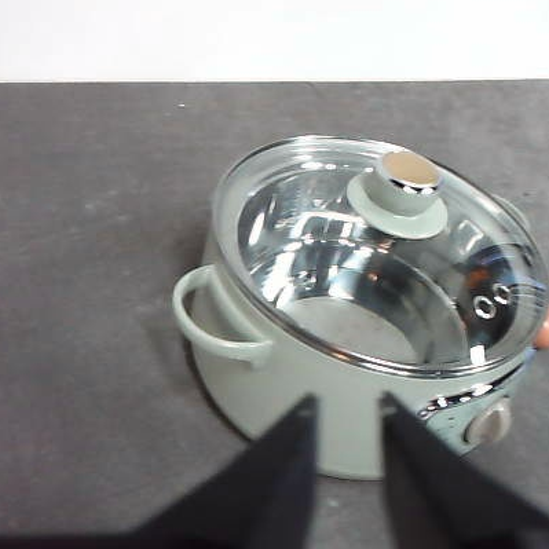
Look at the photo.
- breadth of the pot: 212 millimetres
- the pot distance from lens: 555 millimetres
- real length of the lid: 232 millimetres
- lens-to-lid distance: 545 millimetres
